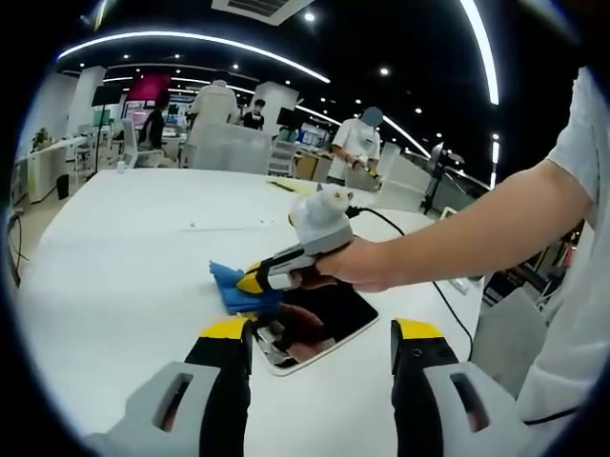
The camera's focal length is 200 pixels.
Q1. What's the depth of the blue cleaning cloth at column 233, row 290 in this frame? [centimetres]
A1. 27.9 cm.

Q2. What's the depth of point column 259, row 354 in this frame? [centimetres]
A2. 21.6 cm.

Q3. What's the depth of point column 367, row 387 in this frame? [centimetres]
A3. 21.0 cm.

Q4. What's the depth of point column 335, row 268 in this frame? [centimetres]
A4. 24.5 cm.

Q5. What's the depth of point column 427, row 289 in this frame? [centimetres]
A5. 49.7 cm.

